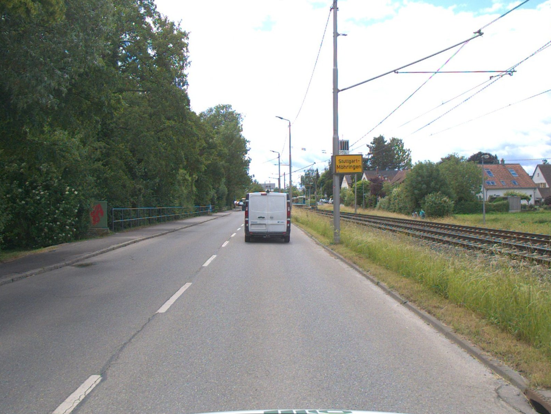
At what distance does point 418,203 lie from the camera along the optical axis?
2964 inches

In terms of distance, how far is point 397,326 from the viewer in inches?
275

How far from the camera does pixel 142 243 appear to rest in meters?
22.7

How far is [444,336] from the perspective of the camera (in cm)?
656

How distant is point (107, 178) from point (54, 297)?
69.2 ft

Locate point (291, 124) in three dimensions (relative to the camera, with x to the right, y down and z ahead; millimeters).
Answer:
(1484, -7370, 52195)

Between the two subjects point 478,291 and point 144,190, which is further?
point 144,190

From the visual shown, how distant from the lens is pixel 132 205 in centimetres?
3519

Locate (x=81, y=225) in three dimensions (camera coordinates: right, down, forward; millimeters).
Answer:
(-9016, 815, 25887)

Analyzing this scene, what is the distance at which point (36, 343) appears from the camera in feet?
20.6

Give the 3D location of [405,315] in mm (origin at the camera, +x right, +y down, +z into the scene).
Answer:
(1815, 1436, 7739)

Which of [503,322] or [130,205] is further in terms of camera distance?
[130,205]

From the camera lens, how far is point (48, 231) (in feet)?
80.2

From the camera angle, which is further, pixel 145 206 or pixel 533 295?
pixel 145 206

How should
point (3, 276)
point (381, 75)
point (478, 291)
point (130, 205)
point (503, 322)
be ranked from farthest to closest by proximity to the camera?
point (130, 205), point (381, 75), point (3, 276), point (478, 291), point (503, 322)

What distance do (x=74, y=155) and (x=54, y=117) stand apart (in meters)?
8.34

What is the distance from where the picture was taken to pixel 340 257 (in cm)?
1635

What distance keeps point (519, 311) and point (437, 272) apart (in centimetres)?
293

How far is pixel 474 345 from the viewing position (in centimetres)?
600

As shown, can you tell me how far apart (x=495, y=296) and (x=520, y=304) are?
376 mm

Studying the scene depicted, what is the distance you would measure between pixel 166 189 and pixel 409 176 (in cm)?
4044

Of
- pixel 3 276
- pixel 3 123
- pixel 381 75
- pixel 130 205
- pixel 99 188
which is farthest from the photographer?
pixel 130 205

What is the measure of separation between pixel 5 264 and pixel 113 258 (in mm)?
2889
